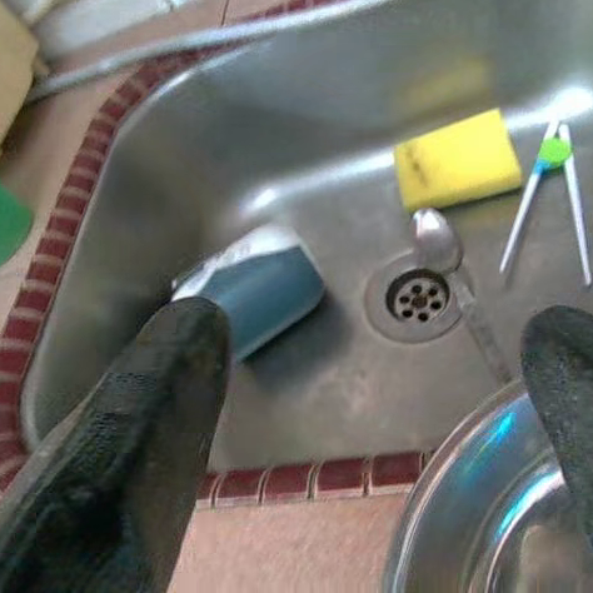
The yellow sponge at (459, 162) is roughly 9 cm across.
